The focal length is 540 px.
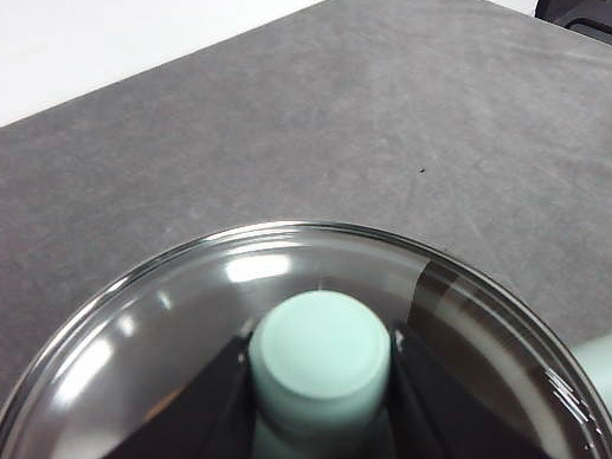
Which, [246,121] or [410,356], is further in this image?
[246,121]

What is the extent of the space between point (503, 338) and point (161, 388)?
4.10 inches

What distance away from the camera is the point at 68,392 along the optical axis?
0.149 metres

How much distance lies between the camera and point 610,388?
7.28 inches

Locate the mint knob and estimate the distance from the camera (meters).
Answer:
[321,355], 0.099 meters

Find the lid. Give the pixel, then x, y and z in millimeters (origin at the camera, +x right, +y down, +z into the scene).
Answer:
(169, 333), at (-42, 32, 167)

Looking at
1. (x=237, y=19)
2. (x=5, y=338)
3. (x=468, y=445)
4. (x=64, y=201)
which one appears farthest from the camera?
(x=237, y=19)

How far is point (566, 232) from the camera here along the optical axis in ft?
1.328

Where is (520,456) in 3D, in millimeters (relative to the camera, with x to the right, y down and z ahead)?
(29, 30, 72)

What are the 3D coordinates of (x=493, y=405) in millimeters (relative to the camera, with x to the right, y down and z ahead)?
(55, 52, 160)

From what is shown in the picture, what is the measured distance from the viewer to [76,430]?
14.8cm

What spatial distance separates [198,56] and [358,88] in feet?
0.568

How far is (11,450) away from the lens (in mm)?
135

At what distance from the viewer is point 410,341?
107 millimetres

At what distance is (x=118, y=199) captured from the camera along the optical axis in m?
0.408

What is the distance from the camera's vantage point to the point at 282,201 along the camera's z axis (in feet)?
1.360

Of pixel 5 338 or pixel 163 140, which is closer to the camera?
pixel 5 338

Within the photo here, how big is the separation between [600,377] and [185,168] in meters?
0.336

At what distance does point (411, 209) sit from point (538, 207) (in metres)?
0.103
